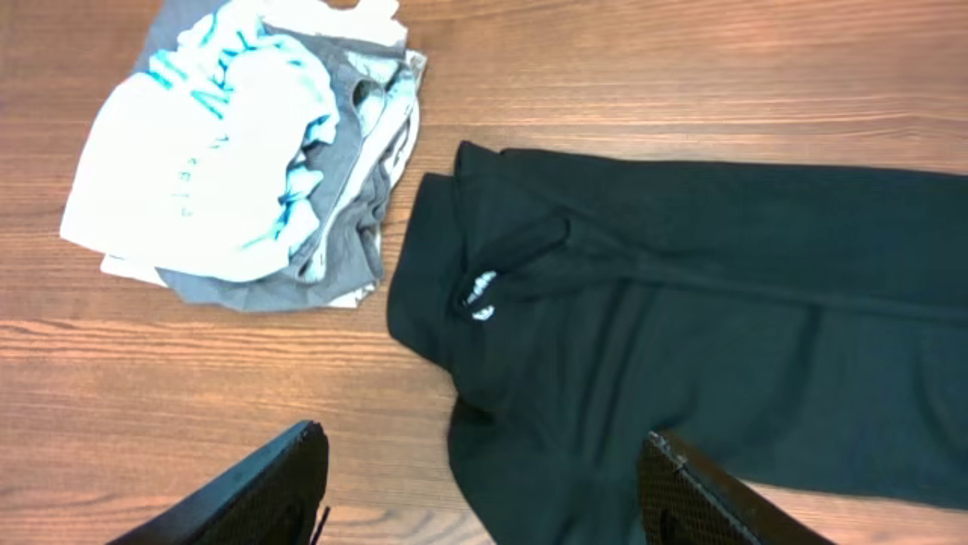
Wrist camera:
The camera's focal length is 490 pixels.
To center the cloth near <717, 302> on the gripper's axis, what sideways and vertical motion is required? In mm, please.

right 217mm and down 153mm

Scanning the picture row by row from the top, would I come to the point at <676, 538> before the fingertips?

no

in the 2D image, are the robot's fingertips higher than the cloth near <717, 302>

no

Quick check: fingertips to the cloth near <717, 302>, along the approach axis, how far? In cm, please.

33.0cm

